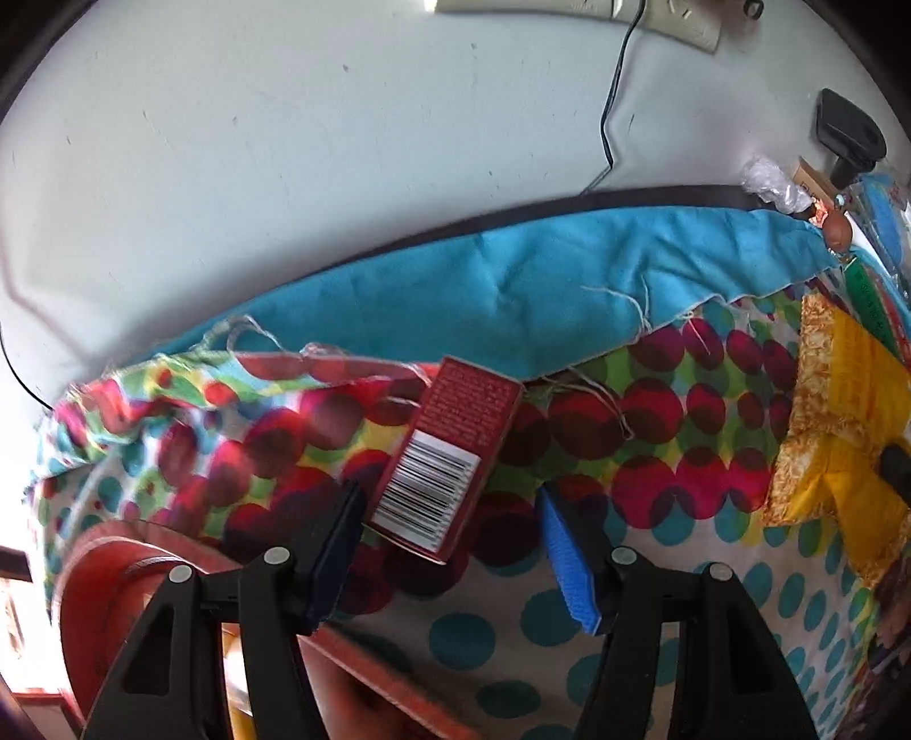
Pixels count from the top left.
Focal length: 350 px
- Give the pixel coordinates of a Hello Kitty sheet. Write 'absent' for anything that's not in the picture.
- absent
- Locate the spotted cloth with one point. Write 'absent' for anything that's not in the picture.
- x=655, y=456
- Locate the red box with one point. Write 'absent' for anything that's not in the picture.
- x=450, y=456
